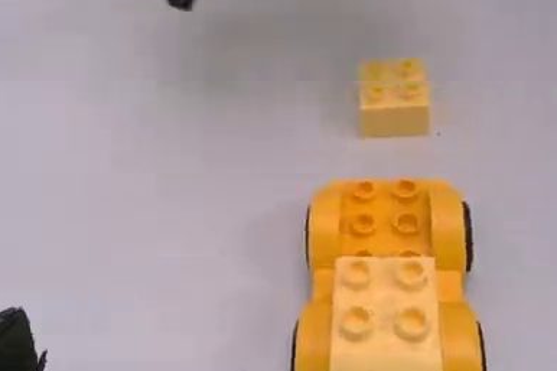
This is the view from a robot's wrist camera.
Does reaching the car seen at (388, 367) with the camera take a longer move than reaching the block seen at (394, 114)?
Answer: No.
Which way should the car seen at (388, 367) slide to reach the nearer side edge of the photo, right or left?
Answer: Right.
